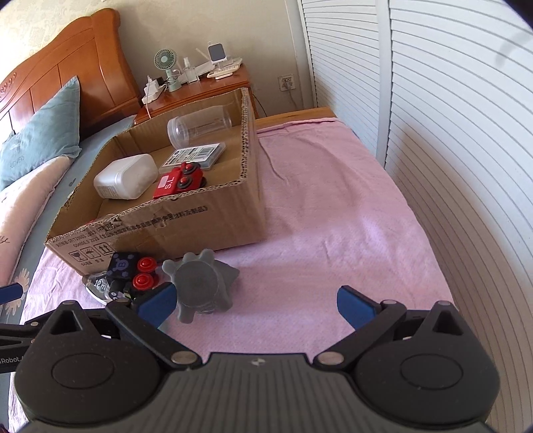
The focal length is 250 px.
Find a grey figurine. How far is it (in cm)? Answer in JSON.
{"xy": [202, 280], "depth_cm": 14.6}
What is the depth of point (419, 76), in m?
0.316
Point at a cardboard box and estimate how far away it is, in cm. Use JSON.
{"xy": [221, 215], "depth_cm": 19.9}
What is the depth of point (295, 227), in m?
0.238
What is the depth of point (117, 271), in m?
0.204
